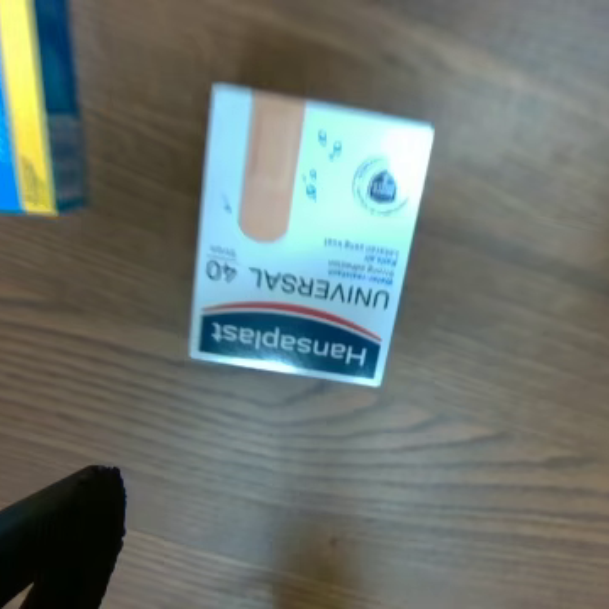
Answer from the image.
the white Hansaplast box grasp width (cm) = 8.0
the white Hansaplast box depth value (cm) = 20.1
